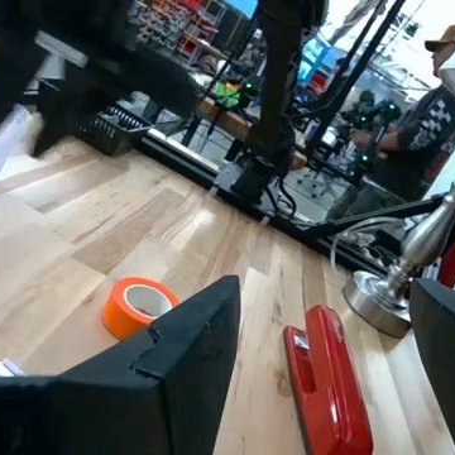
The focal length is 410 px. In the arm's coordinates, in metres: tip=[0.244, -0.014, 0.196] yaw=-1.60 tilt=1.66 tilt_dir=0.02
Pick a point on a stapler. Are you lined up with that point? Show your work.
Stapler: pixel (324, 372)
Spot straight below the gripper: below the image
Offset right in the image: about 0.108 m
Offset up in the image: about 0.237 m
Image right, in the arm's axes = (cos(yaw), sin(yaw)) = (cos(-1.60), sin(-1.60)) = (-0.029, -1.000)
Image up, in the arm's axes = (-sin(yaw), cos(yaw)) = (1.000, -0.029)
Move = offset right * image right + offset up * image up = 0.108 * (-0.029, -1.000) + 0.237 * (1.000, -0.029) = (0.234, -0.115) m
New position = tip + move = (0.244, -0.014) + (0.234, -0.115) = (0.478, -0.129) m
Distance to move = sqrt(0.234^2 + (-0.115)^2) = 0.261 m
Lined up (within 0.02 m)? 0.261 >= 0.02, so no
